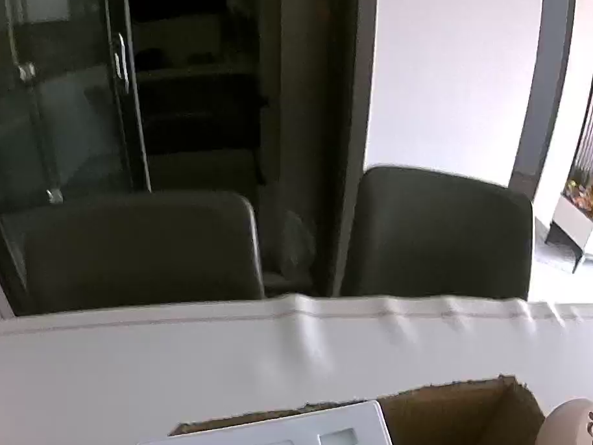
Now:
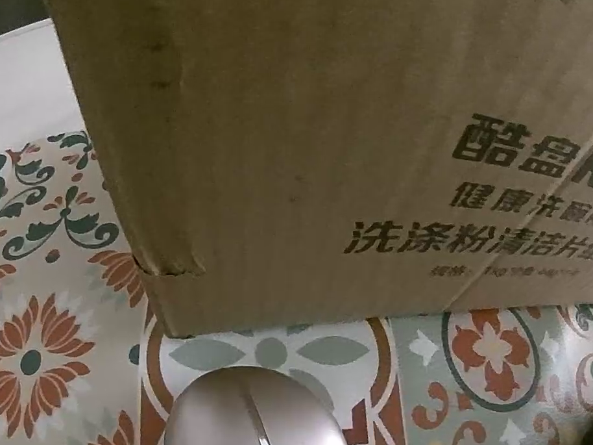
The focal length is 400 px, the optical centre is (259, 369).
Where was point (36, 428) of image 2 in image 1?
out of view
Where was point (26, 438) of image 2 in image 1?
out of view
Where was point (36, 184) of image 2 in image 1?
out of view
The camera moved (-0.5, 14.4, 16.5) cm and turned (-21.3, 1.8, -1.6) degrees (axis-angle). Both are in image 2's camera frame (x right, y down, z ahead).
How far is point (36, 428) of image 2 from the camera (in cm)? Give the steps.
Match in image 1: out of view, so can't triangulate
Depth by eye ~ 12.8 cm
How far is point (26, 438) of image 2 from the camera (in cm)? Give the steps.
Match in image 1: out of view, so can't triangulate
Depth by eye ~ 12.6 cm
